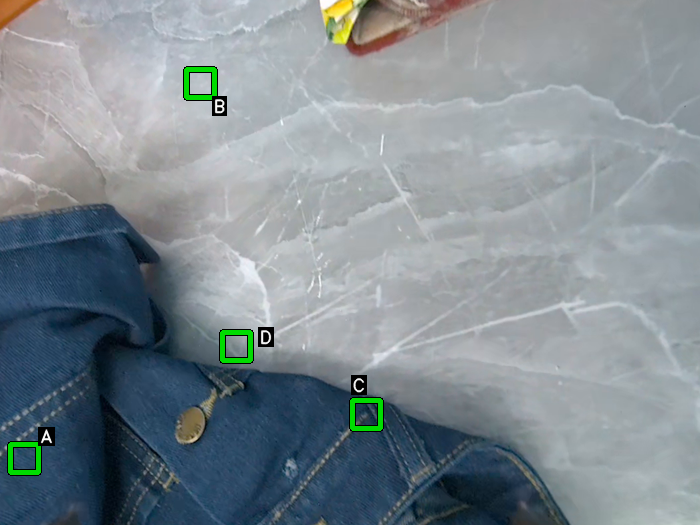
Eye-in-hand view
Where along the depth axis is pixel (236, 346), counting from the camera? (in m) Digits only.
0.262

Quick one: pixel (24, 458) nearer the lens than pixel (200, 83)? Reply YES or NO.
YES

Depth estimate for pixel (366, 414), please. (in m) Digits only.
0.208

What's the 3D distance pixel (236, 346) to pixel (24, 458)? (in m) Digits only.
0.115

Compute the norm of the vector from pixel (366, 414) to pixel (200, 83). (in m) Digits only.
0.249

